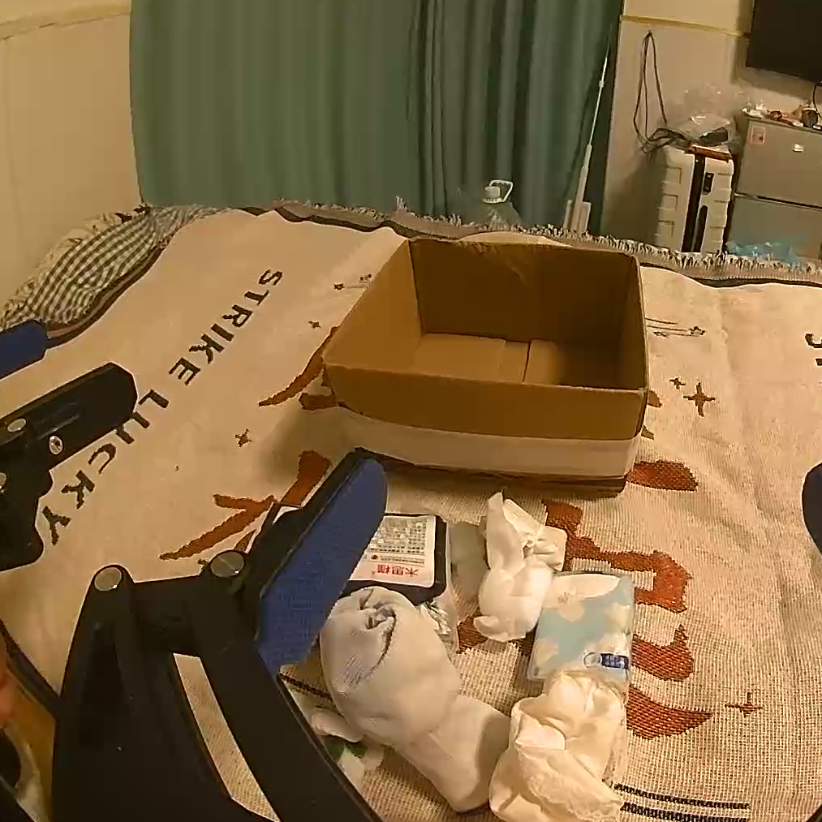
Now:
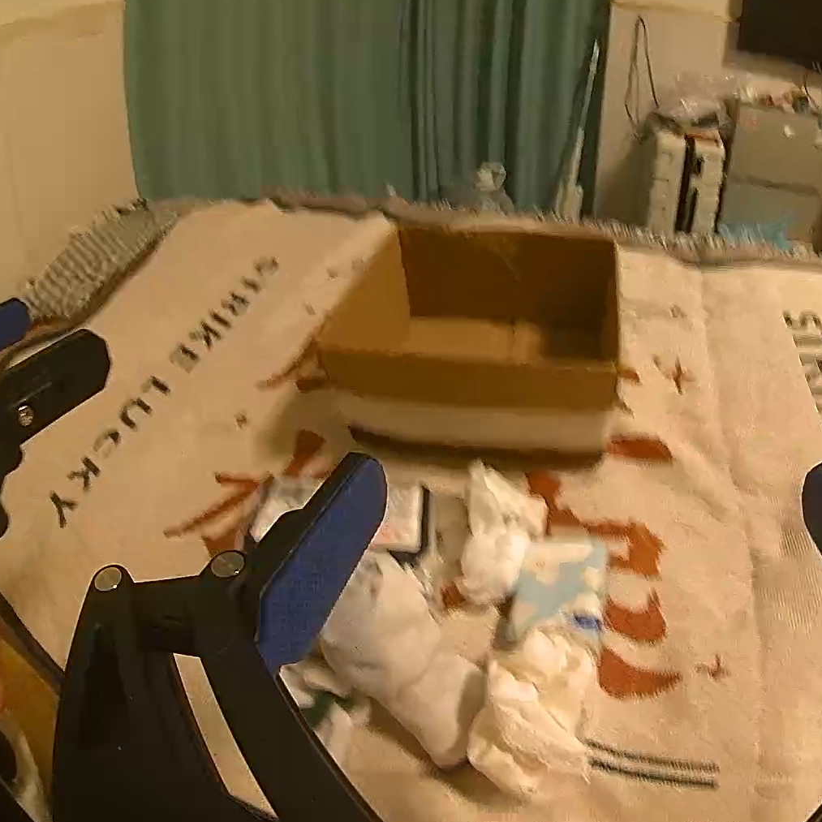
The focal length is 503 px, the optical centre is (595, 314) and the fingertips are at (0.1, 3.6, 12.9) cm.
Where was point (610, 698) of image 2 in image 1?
[639, 739]
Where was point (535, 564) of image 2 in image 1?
[557, 600]
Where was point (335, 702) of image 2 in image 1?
[345, 747]
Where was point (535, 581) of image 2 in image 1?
[558, 618]
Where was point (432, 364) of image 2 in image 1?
[444, 384]
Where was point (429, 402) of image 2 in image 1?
[442, 426]
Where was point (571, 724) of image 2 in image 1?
[600, 770]
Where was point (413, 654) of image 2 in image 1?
[430, 700]
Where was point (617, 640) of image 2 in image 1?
[645, 678]
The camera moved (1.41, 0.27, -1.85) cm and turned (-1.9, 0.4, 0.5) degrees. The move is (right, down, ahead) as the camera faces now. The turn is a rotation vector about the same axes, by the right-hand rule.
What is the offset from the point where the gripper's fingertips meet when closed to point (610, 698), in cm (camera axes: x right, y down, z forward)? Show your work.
Match in image 1: (639, 739)
Lens distortion: too large to triangulate
Estimated depth ≈ 22.0 cm
Right of the camera ≈ 0.8 cm
Down from the camera ≈ 21.4 cm
From the fingertips = (right, down, depth) - fingertips = (0.8, 21.4, 22.0) - (0.1, 3.6, 12.9) = (0.7, 17.8, 9.1) cm
Is that point where the fingertips would close? no
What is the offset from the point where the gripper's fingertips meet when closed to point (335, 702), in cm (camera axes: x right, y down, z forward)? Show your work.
Match in image 1: (345, 747)
Lens distortion: too large to triangulate
Estimated depth ≈ 17.6 cm
Right of the camera ≈ -13.6 cm
Down from the camera ≈ 20.3 cm
From the fingertips = (right, down, depth) - fingertips = (-13.6, 20.3, 17.6) - (0.1, 3.6, 12.9) = (-13.7, 16.7, 4.7) cm
Is that point where the fingertips would close? no
